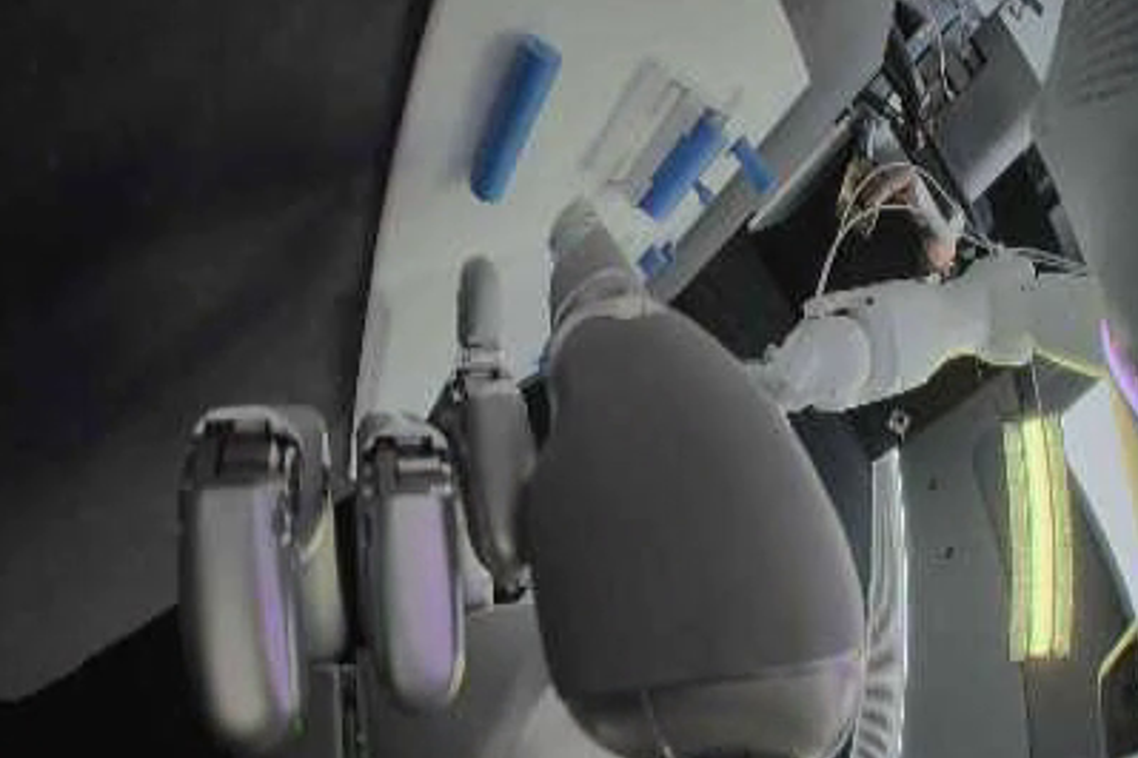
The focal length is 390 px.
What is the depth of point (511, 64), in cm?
11.1
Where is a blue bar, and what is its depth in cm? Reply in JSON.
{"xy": [517, 112], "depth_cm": 10.9}
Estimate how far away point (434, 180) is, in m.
0.129
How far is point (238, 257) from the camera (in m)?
0.094
